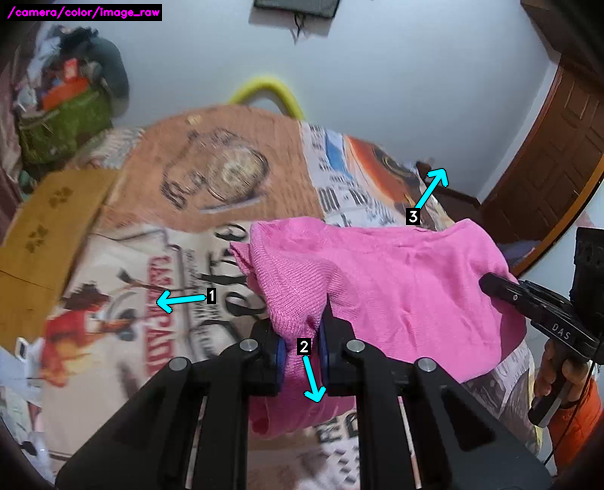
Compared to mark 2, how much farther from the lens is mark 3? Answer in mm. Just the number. 1498
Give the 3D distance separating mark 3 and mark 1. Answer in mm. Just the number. 2008
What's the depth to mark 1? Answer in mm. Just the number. 252
